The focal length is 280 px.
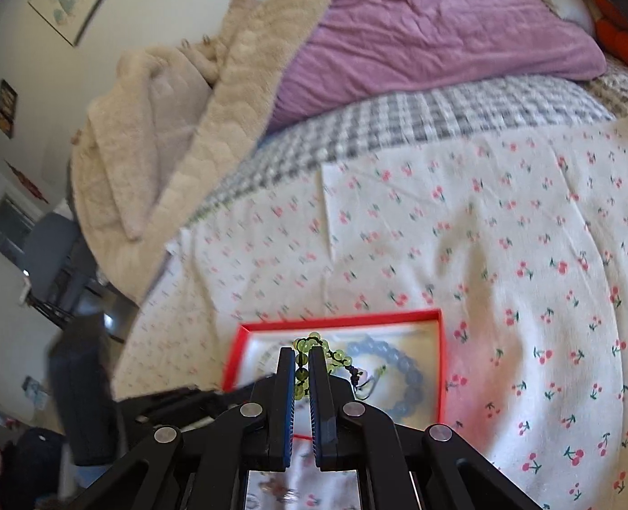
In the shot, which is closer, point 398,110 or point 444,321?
point 444,321

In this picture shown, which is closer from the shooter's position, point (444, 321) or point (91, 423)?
point (91, 423)

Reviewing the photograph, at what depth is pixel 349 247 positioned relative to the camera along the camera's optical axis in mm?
310

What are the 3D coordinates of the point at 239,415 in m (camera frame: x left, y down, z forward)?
(0.022, 0.047, 0.071)

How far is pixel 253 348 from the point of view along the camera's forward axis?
0.800 ft

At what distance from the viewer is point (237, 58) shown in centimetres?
51.3

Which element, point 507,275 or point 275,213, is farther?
point 275,213

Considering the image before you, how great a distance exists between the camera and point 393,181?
0.983 ft

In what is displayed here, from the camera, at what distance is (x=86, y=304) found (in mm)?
1920

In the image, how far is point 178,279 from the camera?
505 millimetres

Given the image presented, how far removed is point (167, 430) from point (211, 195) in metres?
0.529

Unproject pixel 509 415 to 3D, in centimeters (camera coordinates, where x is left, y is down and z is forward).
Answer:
(-13.6, 10.4, 13.2)

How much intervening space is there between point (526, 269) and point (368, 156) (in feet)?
0.730

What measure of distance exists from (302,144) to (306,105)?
5.50 inches

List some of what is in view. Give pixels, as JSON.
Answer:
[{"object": "green bead bracelet", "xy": [330, 356]}]

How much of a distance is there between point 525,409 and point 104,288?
3.010 metres

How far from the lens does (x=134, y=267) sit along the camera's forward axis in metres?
0.604

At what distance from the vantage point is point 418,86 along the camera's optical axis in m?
0.413
